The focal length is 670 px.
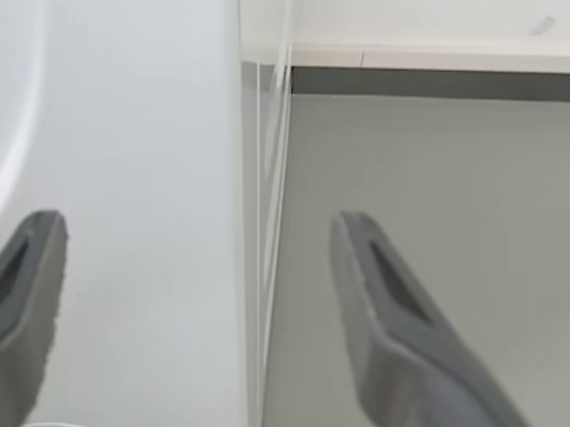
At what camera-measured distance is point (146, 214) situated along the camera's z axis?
281 millimetres

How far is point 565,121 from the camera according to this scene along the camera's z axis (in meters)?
0.895

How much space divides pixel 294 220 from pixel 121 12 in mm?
564

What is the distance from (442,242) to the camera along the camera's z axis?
749 mm

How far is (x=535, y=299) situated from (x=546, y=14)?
36.5 centimetres

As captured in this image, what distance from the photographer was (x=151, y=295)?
32.1 centimetres

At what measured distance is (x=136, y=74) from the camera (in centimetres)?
23.2

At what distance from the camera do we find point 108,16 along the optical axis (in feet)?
0.711

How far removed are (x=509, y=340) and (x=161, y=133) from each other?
501 mm

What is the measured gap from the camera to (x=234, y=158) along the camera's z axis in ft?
0.852

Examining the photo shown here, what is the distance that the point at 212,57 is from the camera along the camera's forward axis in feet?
0.742

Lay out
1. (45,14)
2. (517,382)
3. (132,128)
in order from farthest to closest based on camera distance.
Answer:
1. (517,382)
2. (132,128)
3. (45,14)

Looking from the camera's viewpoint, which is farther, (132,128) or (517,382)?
(517,382)

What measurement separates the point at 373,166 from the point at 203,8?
63.8 cm

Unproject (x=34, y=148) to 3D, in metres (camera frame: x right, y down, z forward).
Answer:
(-0.101, -0.027, 0.259)

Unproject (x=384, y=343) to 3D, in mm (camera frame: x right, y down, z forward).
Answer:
(12, 17, 89)

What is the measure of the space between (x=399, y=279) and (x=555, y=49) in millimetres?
861

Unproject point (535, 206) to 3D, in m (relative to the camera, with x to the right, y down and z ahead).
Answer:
(0.274, -0.010, 0.785)

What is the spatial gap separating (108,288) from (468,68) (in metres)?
0.692

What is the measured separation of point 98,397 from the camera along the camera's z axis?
0.394 metres

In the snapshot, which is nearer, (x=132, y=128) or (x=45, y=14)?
(x=45, y=14)

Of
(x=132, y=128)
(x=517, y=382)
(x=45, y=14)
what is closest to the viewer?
(x=45, y=14)
